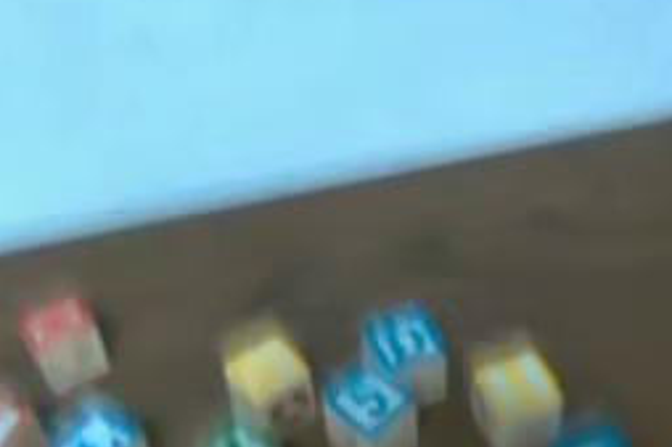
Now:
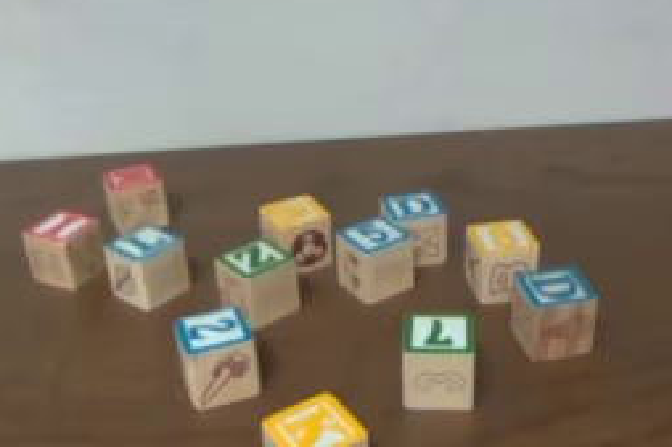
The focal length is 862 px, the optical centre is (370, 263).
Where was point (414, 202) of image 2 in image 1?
[405, 336]
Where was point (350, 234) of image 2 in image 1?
[342, 403]
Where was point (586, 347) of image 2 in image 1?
out of view
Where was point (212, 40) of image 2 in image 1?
[117, 111]
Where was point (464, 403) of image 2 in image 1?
out of view
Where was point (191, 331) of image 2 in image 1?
out of view
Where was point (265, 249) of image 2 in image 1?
[247, 445]
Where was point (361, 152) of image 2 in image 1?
[310, 214]
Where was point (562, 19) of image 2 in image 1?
[525, 33]
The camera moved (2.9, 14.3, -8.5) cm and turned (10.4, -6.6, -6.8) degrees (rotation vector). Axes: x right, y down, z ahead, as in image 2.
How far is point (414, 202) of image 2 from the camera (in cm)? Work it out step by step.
Match in image 1: (405, 336)
Lens distortion: small
Without the rotation = (405, 336) rotated by (-10.4, 6.6, 6.8) degrees = (489, 509)
Disparity in y = 509 - 202 = 307 px
Pixels from centre = 509 - 263 = 246 px
Depth = (focal length * move down - pixels from centre * move ahead) / disparity = (862 * 14.3 - 246 * (-8.5)) / 307 = (12326.6 - (-2091)) / 307 = 14417.6 / 307 = 47.0 cm
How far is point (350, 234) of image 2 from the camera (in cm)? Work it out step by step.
Match in image 1: (342, 403)
Lens distortion: small
Without the rotation = (342, 403) rotated by (-10.4, 6.6, 6.8) degrees = (416, 572)
Disparity in y = 572 - 234 = 338 px
Pixels from centre = 572 - 263 = 309 px
Depth = (focal length * move down - pixels from centre * move ahead) / disparity = (862 * 14.3 - 309 * (-8.5)) / 338 = (12326.6 - (-2626.5)) / 338 = 14953.1 / 338 = 44.2 cm
